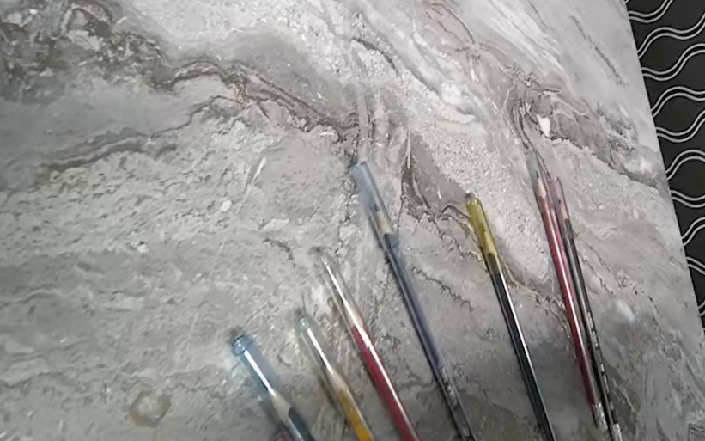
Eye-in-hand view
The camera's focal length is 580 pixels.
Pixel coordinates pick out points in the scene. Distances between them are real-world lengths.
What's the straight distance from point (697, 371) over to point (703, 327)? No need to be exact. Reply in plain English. Around 0.11 m.
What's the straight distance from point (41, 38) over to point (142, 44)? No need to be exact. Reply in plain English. Around 0.04 m.
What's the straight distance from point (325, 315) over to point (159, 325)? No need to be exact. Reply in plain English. Around 0.08 m.
